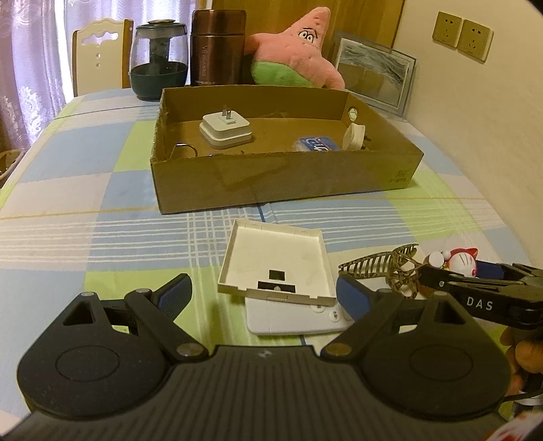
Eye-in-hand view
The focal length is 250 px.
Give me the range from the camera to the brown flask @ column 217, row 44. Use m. 0.392
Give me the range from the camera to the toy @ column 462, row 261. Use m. 0.191
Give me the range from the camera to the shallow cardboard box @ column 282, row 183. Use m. 0.258
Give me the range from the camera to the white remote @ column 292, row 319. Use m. 0.165
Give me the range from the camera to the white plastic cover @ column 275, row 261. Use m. 0.207
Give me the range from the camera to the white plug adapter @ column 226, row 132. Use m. 0.324
